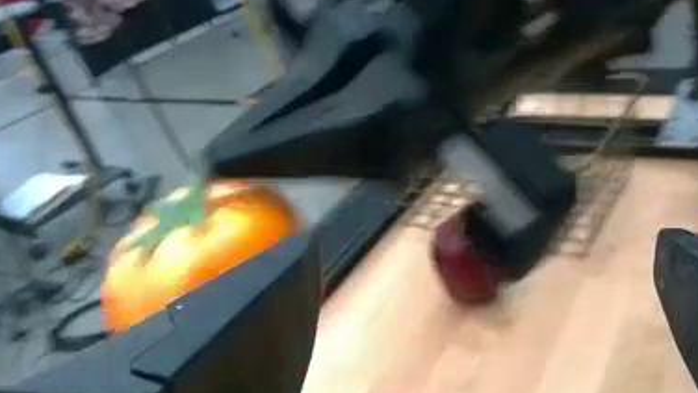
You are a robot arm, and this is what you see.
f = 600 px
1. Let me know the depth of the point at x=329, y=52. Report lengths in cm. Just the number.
23.6
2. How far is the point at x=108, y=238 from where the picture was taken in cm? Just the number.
289.0
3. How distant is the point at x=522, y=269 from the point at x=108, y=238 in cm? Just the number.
291.3
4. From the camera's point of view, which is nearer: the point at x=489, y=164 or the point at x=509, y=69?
point at x=489, y=164
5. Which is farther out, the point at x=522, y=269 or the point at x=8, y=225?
point at x=8, y=225
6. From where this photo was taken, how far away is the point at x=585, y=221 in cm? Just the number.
64.4
